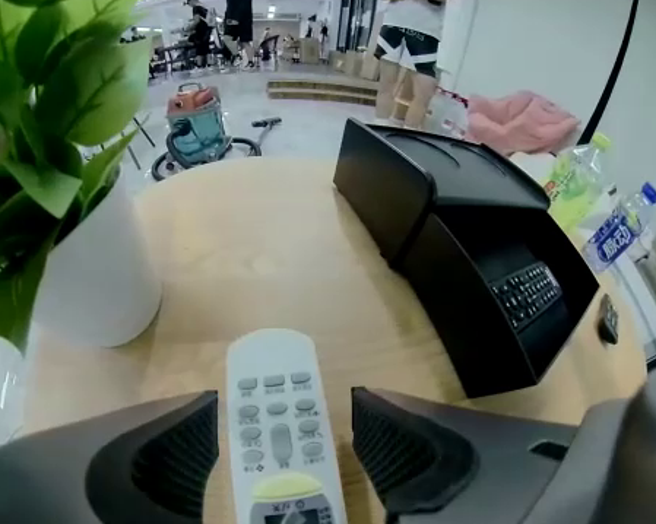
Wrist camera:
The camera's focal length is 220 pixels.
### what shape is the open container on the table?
it's a rectangular box with its lid flipped open.

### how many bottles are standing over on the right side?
two

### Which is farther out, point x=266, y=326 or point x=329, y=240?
point x=329, y=240

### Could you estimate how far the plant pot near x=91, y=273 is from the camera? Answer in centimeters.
I'd say 6.7 cm.

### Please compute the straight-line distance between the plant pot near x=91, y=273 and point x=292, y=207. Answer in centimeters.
My estimate is 19.4 cm.

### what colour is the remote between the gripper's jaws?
mostly white

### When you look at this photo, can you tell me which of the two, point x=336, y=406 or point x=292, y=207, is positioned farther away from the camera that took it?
Point x=292, y=207 is more distant.

